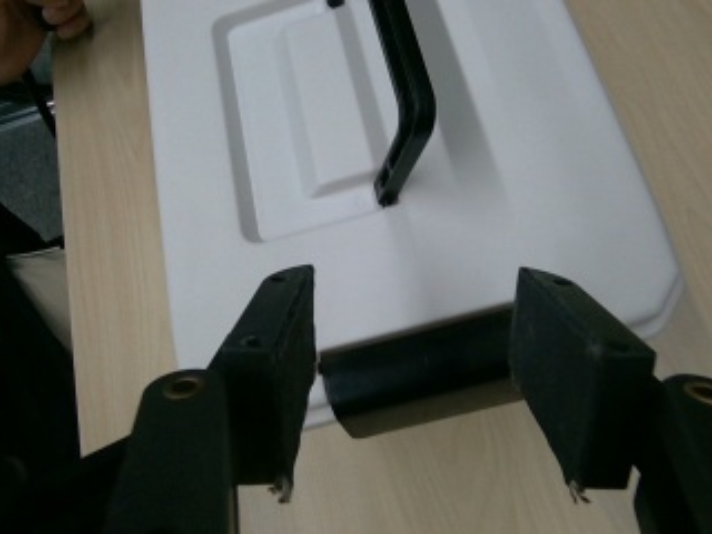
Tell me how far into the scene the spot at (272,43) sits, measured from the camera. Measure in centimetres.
20.8 cm.
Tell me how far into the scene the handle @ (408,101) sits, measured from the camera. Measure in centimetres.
14.4 cm.
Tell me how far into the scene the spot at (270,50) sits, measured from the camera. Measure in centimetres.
20.8 cm.
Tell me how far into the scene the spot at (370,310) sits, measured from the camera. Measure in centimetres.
16.3 cm.
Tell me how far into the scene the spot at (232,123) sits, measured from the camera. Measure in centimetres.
19.7 cm.
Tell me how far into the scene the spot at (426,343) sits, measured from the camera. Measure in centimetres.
15.7 cm.
